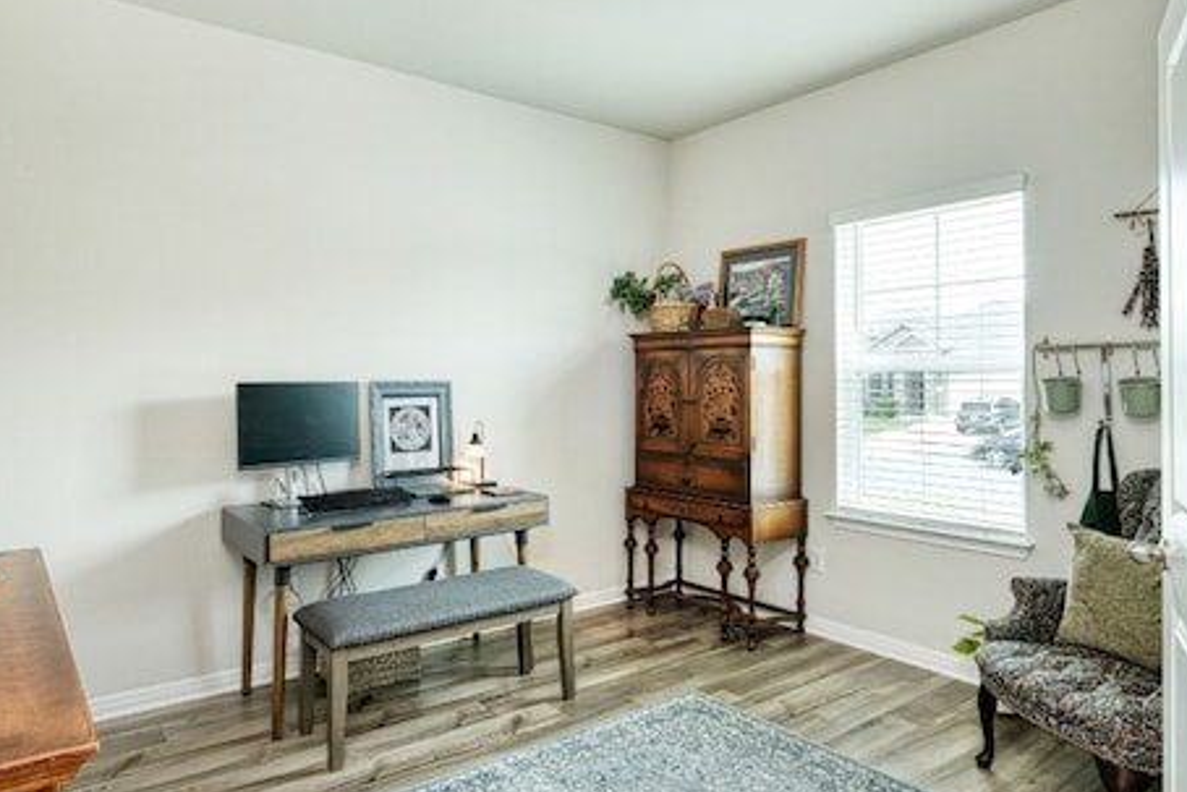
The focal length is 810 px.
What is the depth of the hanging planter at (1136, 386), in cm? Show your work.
Edge pixels: (1136, 342), (1142, 421)
True size ~ 27.5 cm
Apparent size = sqrt((1142 - 1136)**2 + (421 - 342)**2) = 79 px
Distance from the camera = focal length * true size / apparent size = 810 * 27.5 / 79 = 282.0 cm
